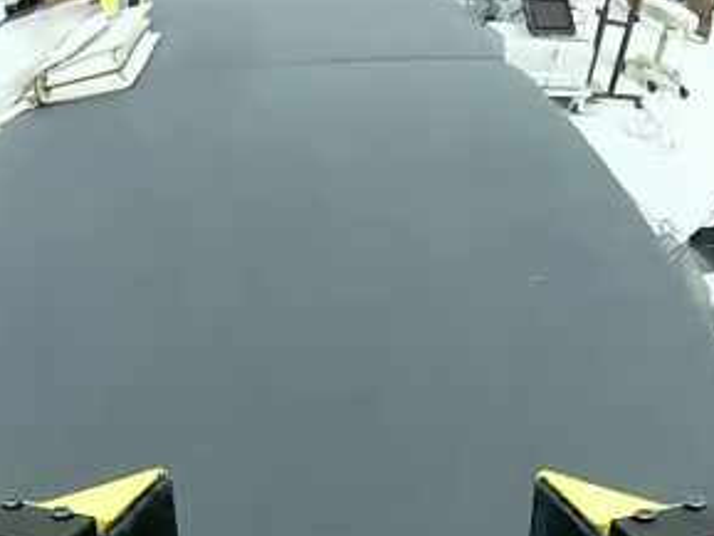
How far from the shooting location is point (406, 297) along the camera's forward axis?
13.76 inches

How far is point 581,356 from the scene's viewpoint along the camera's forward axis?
1.034 feet

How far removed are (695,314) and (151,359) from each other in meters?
0.39

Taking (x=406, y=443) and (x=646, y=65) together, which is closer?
(x=406, y=443)

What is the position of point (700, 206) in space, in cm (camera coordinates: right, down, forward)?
(137.6, -26.9, 176.8)

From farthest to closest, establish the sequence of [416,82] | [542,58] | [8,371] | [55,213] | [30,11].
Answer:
[30,11]
[542,58]
[416,82]
[55,213]
[8,371]

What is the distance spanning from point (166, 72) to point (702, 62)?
12.466ft

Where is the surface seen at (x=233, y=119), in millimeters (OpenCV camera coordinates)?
(-127, -155, 519)

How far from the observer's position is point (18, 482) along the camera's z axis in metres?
0.24

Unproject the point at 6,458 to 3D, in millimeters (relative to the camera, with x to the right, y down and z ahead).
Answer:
(-218, 114, 255)

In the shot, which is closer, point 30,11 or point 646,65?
point 646,65

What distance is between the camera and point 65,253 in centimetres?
38.2

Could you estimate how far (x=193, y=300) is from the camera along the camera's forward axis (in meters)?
0.35

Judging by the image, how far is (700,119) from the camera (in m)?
2.29

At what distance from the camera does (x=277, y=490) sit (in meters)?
0.26

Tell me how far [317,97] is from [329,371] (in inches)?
13.70

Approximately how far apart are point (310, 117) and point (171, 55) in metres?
0.29

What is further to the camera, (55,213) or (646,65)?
(646,65)

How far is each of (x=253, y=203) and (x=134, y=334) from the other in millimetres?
149

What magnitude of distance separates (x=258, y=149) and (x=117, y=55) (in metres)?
0.29

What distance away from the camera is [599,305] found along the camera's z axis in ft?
1.14

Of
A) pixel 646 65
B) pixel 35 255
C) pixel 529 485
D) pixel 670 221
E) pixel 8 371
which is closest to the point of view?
pixel 529 485

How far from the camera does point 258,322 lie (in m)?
0.33
